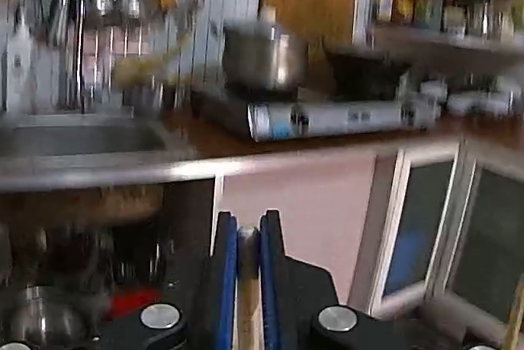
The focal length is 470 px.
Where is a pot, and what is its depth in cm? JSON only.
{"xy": [262, 56], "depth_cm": 124.1}
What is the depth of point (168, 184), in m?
1.14
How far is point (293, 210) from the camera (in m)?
1.23
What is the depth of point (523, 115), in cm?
180.1
